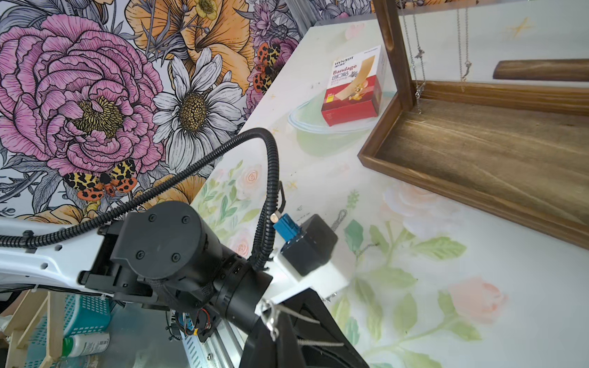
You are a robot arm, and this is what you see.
the point at (x=159, y=173) vs the point at (x=120, y=68) farther	point at (x=159, y=173)
more remote of the point at (x=350, y=93) and the point at (x=196, y=66)	point at (x=196, y=66)
the point at (x=0, y=258) distance to camera (inches)	8.0
direct distance the point at (x=159, y=173)–the point at (x=196, y=66) (inches)	12.2
the point at (x=293, y=95) depth (inches)	25.2
d(the point at (x=293, y=95), the point at (x=0, y=258)) (inches)	23.5
Distance (the point at (x=120, y=68), the point at (x=144, y=121)) (inches)	4.9
